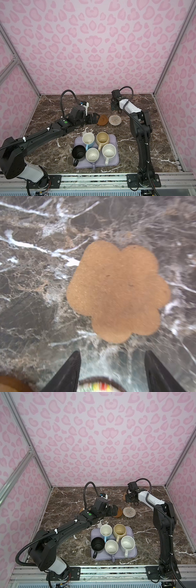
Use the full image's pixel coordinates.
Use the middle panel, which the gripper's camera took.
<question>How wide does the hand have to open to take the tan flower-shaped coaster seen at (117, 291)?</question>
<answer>11.1cm</answer>
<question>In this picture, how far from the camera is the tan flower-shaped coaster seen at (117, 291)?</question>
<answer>13.6cm</answer>
